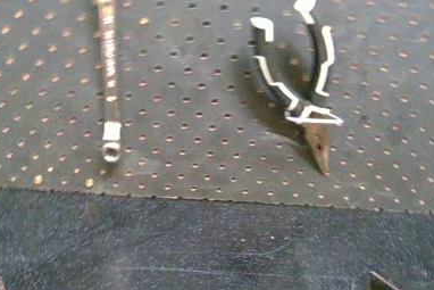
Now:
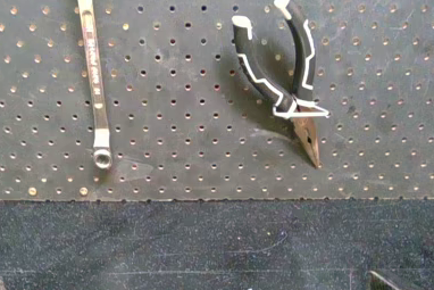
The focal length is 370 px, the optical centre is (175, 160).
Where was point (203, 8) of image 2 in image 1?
[223, 7]
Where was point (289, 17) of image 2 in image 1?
[310, 22]
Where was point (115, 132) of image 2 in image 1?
[125, 126]
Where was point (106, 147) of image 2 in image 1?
[115, 140]
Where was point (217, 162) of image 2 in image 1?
[225, 162]
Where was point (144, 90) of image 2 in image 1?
[157, 86]
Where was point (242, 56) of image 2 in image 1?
[259, 58]
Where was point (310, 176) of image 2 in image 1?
[317, 183]
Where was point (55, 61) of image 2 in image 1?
[69, 51]
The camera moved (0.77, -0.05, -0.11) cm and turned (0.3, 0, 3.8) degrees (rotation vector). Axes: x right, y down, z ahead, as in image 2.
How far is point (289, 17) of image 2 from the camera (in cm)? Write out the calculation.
Match in image 1: (310, 22)
Lens distortion: small
Without the rotation = (310, 22) rotated by (-0.3, 0, -3.8) degrees = (300, 16)
Disparity in x = 300 - 289 = 11 px
Pixels from centre = 300 - 175 = 125 px
Depth = (focal length * move right - pixels from centre * move ahead) / disparity = (370 * 0.77 - 125 * (-0.11)) / 11 = (284.9 - (-13.75)) / 11 = 298.65 / 11 = 27.1 cm
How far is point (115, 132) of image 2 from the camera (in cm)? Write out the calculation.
Match in image 1: (125, 126)
Lens distortion: small
Without the rotation = (125, 126) rotated by (-0.3, 0, -3.8) degrees = (123, 131)
Disparity in x = 123 - 115 = 8 px, too small to triangulate
Depth: about 35.0 cm
